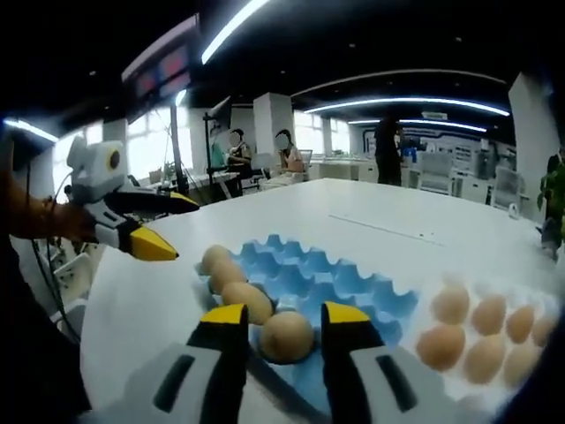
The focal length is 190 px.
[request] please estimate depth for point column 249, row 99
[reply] roughly 4.14 m
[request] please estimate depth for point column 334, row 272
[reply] roughly 0.21 m
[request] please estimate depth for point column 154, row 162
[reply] roughly 3.28 m
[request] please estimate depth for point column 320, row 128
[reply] roughly 5.65 m
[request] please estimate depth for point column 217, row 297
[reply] roughly 0.16 m
